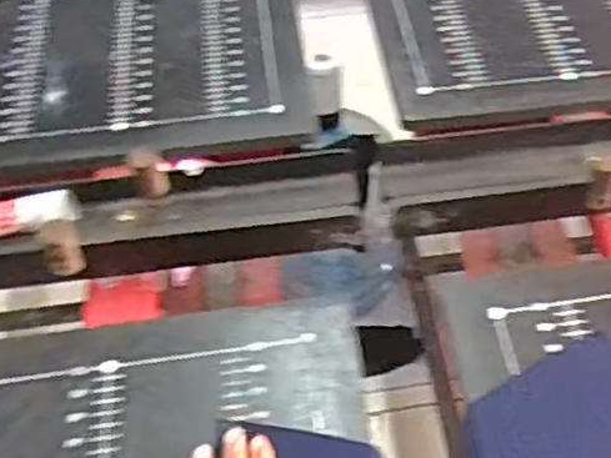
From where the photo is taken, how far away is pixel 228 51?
93.4cm

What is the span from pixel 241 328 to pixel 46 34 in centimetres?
48.3

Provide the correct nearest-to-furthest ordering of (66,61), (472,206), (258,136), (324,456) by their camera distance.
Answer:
(324,456) → (472,206) → (258,136) → (66,61)

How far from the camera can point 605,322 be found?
0.687m

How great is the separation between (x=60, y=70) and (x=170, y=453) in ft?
1.593

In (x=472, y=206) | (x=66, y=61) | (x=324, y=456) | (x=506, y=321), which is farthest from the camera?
(x=66, y=61)

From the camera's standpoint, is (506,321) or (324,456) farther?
(506,321)

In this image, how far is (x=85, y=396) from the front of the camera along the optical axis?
2.210ft

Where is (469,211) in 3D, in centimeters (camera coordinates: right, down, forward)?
(15.6, -1.7, 77.9)

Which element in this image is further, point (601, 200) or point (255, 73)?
point (255, 73)

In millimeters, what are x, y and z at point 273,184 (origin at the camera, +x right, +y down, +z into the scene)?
(-31, -44, 805)

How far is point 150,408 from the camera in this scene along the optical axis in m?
0.671

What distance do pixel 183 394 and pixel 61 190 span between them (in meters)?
0.234

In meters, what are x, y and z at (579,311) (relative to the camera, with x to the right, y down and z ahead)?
(0.233, 0.071, 0.692)

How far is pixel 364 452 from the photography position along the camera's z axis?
630 mm

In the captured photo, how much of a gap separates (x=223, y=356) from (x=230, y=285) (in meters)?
0.189

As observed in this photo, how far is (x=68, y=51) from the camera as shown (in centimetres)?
96.4

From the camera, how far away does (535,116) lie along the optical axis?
2.813 ft

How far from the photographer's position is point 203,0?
39.75 inches

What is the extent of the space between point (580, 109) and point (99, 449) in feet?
1.869

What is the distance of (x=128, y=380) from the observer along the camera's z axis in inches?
27.02

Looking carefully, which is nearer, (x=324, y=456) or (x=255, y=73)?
(x=324, y=456)

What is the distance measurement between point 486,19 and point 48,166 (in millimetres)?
519
